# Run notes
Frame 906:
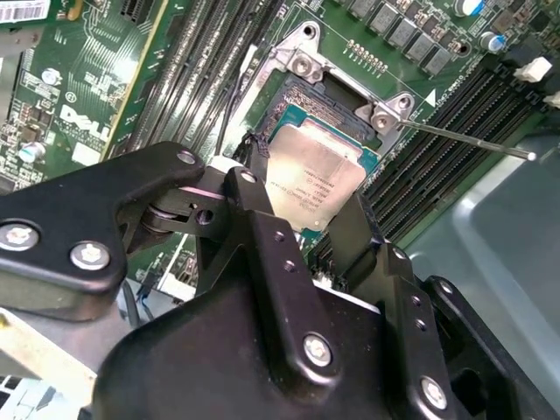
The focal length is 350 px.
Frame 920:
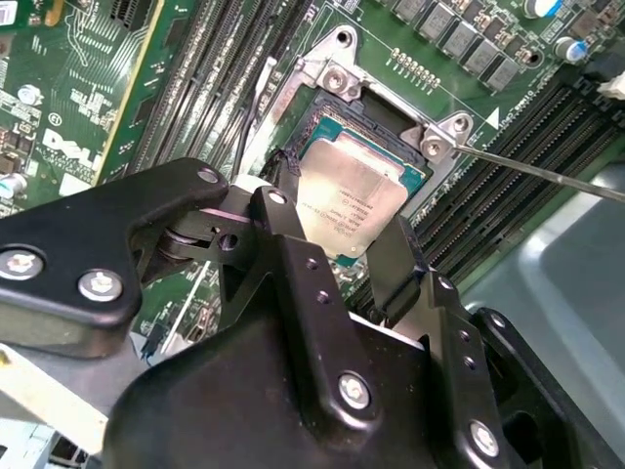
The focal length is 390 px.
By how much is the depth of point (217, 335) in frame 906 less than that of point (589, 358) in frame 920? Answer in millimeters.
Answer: 68 millimeters
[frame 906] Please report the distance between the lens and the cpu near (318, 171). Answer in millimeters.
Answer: 150 millimeters
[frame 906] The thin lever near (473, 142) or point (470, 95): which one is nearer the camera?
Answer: the thin lever near (473, 142)
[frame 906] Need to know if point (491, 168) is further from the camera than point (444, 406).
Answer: yes
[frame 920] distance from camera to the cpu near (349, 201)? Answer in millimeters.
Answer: 152 millimeters
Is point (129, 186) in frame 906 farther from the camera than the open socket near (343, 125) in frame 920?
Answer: no
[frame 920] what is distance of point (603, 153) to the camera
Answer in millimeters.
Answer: 155 millimeters
